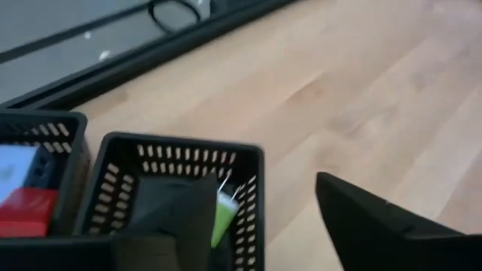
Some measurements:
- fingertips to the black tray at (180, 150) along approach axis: 2.8 inches
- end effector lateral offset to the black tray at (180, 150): left 2.3 inches
